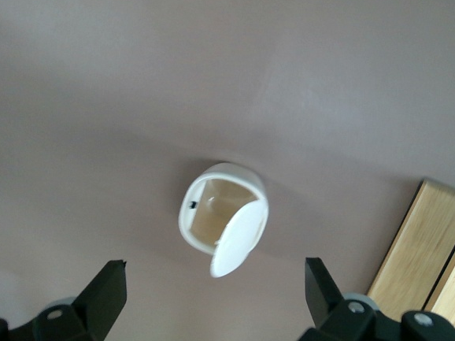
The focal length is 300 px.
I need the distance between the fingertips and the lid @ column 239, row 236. 292 millimeters
